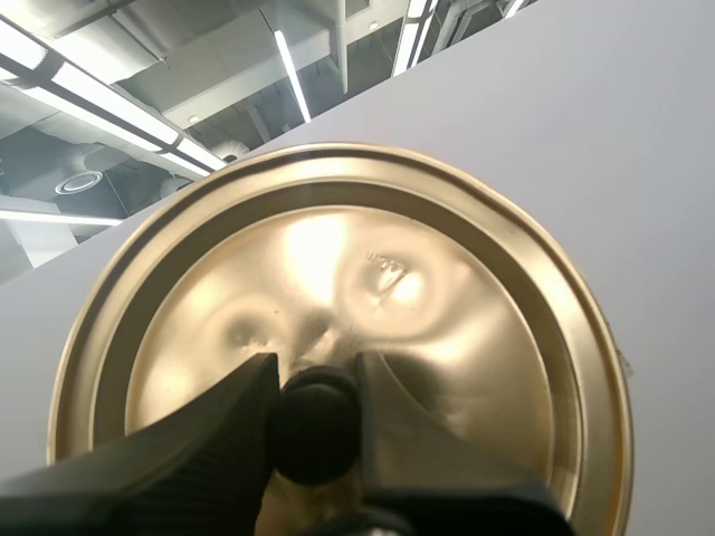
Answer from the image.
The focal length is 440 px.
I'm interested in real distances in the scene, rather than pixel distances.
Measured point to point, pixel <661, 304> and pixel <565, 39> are 230 millimetres apart.
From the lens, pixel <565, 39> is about 364 millimetres away.
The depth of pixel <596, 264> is 318 millimetres.
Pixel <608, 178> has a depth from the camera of 334 millimetres.
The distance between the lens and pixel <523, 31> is 368 millimetres.
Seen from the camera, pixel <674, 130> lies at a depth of 339 millimetres.
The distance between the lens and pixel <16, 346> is 303 millimetres.
